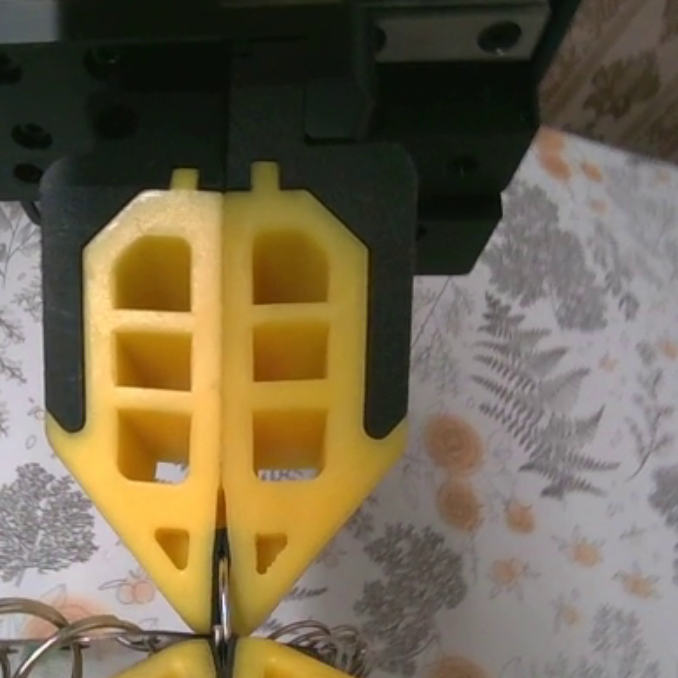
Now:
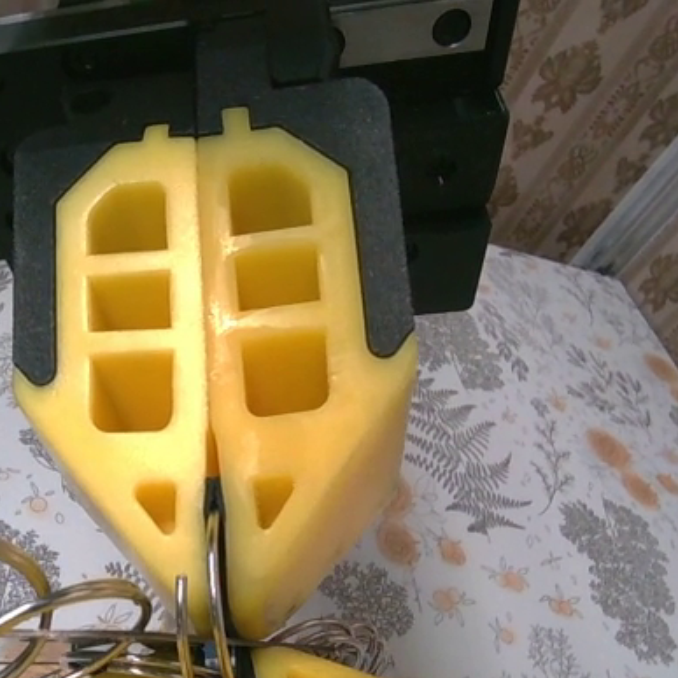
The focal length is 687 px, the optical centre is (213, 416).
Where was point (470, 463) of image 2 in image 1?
[554, 417]
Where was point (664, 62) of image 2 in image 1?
out of view
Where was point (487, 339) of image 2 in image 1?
[595, 268]
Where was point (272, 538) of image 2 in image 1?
moved
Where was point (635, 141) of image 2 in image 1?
out of view
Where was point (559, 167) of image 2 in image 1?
out of view
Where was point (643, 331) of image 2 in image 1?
out of view
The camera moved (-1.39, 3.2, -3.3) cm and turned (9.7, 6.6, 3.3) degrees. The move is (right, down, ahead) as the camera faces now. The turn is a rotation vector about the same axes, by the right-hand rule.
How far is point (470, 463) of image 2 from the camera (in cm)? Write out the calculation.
Match in image 1: (554, 417)
Lens distortion: small
Without the rotation = (554, 417) rotated by (-9.7, -6.6, -3.3) degrees = (466, 515)
Parallax in y = 515 - 463 = 52 px
Pixels from centre = 515 - 416 = 99 px
Depth = (focal length × move down - pixels from centre × move ahead) / parallax = (687 × 3.2 - 99 × (-3.3)) / 52 = (2198.4 - (-326.7)) / 52 = 2525.1 / 52 = 48.6 cm
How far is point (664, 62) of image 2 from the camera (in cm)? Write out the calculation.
Match in image 1: out of view, so can't triangulate
Estimated depth ≈ 67.5 cm
